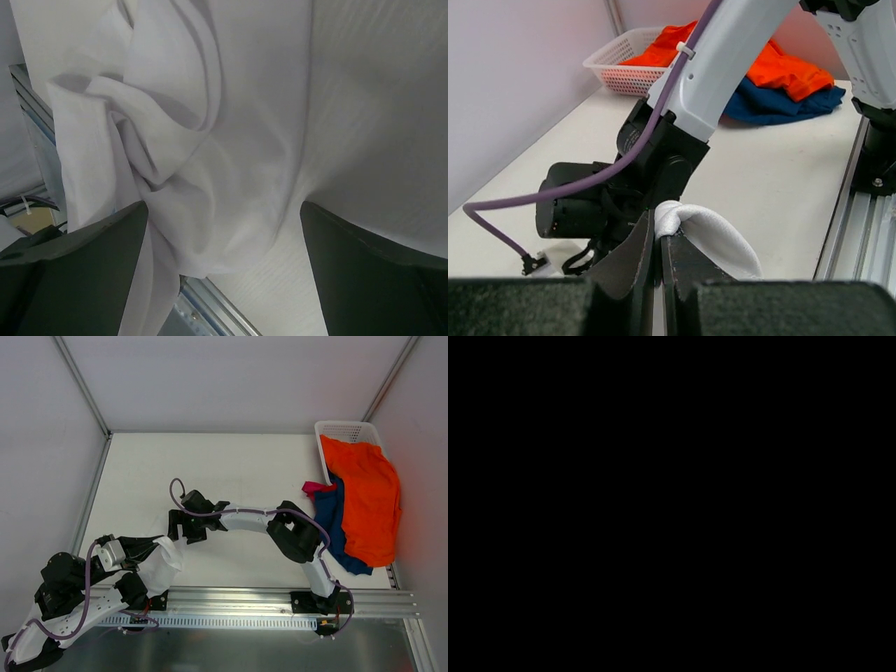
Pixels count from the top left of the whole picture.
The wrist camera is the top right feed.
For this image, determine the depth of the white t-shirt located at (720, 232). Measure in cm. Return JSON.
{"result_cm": 15.2}

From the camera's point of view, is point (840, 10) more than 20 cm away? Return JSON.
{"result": true}

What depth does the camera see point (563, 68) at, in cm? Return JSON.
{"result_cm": 93.5}

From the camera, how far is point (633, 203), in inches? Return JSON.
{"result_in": 12.6}

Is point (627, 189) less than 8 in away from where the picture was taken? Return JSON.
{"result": false}

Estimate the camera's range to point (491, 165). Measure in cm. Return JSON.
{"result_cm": 80.3}

